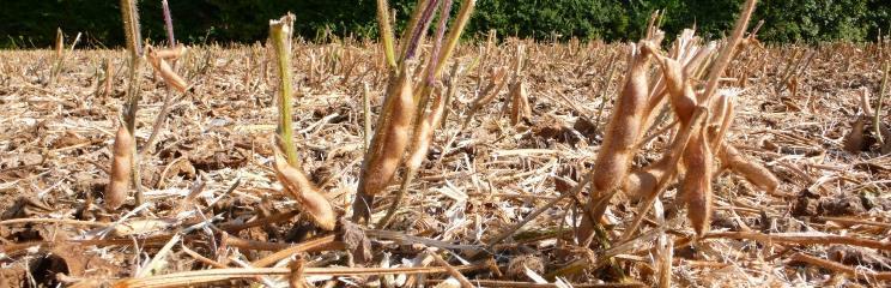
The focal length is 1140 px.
What depth would a depth sensor at the camera report for the plant stem at [284, 82] (cm)?
Answer:
52.9 cm
